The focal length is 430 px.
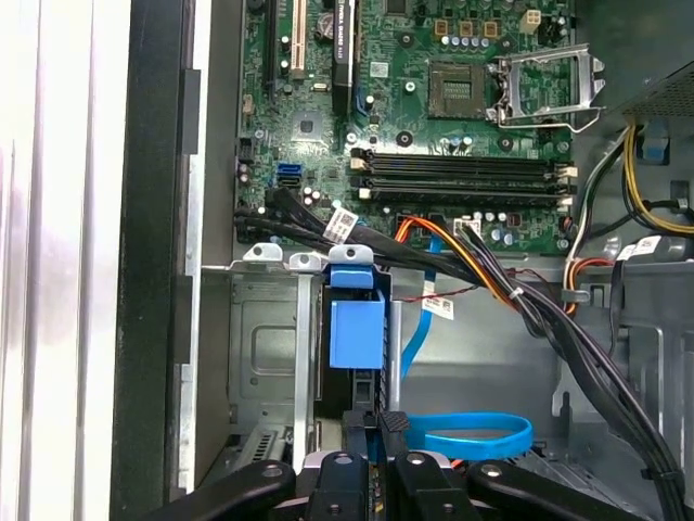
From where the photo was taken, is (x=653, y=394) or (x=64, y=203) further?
(x=64, y=203)

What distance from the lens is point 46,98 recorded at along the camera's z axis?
0.324 meters

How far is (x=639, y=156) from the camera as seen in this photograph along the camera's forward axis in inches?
12.94

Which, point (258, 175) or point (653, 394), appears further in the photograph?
point (258, 175)

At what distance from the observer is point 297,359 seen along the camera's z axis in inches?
6.70

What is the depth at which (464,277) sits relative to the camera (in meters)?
0.262

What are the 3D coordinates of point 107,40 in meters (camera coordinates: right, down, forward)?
(-0.182, -0.173, 0.328)

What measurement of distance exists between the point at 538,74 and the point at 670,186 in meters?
0.135

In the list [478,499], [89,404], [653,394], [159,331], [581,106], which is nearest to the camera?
[478,499]

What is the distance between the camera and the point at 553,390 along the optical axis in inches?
12.85

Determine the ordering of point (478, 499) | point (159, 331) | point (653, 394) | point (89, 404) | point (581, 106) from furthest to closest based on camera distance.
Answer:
1. point (89, 404)
2. point (581, 106)
3. point (653, 394)
4. point (159, 331)
5. point (478, 499)

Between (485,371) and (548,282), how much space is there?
82mm

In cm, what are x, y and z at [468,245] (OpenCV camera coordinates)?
(7.8, -1.2, 27.1)

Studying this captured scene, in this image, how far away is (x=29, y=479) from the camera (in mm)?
316

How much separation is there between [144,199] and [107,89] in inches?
9.30

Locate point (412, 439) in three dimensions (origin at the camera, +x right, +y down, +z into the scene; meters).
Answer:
(0.025, 0.065, 0.160)

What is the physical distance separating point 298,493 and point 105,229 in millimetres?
286

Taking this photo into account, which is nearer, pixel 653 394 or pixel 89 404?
pixel 653 394

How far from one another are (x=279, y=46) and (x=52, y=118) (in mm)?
182

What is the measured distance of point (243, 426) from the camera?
0.315m

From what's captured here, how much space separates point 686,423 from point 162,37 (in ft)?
0.819

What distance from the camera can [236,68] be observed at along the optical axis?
30.5 centimetres

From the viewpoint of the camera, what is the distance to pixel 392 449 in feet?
0.425
